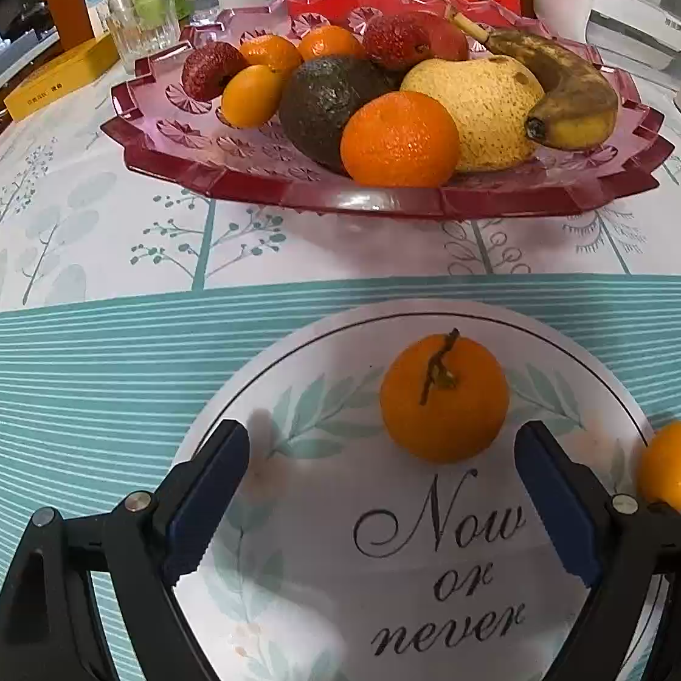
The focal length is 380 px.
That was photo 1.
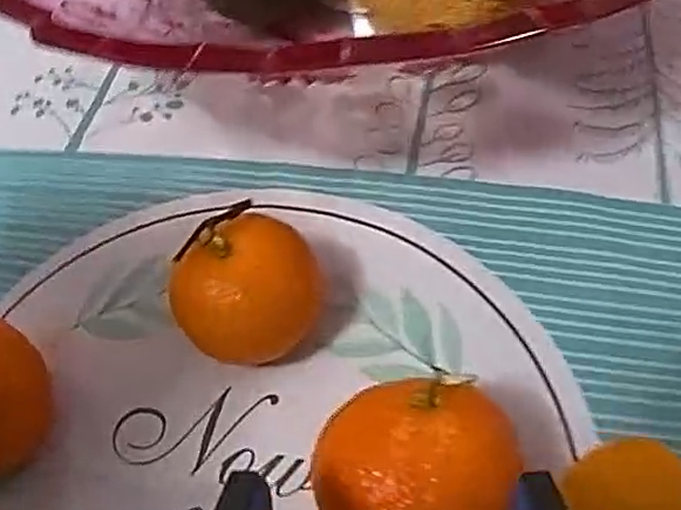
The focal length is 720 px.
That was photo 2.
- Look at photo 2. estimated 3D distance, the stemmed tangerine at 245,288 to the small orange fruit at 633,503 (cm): 10.2
